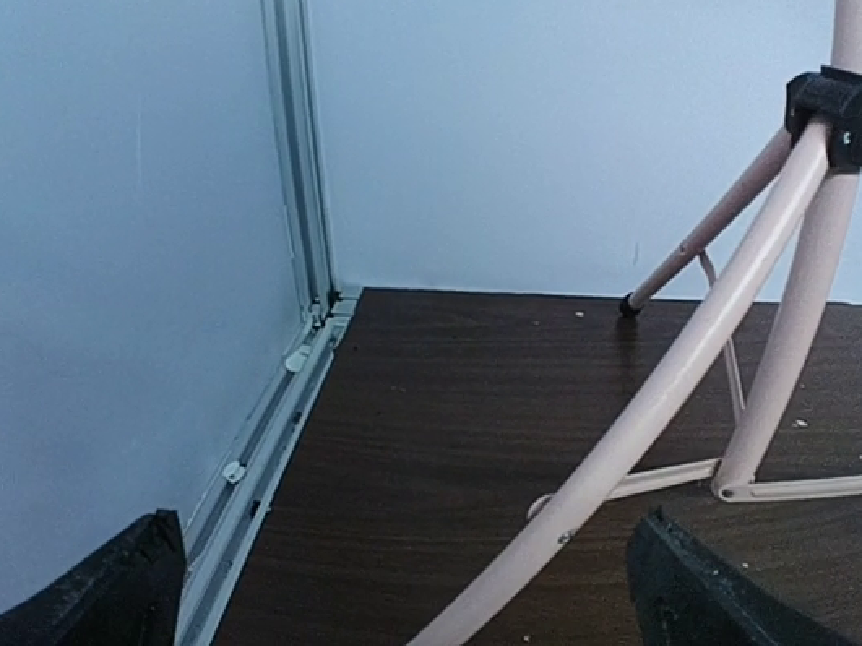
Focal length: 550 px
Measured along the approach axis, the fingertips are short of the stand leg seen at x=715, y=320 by six centimetres.
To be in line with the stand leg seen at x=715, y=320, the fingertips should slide nine centimetres right.
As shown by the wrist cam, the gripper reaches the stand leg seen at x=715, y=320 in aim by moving up.
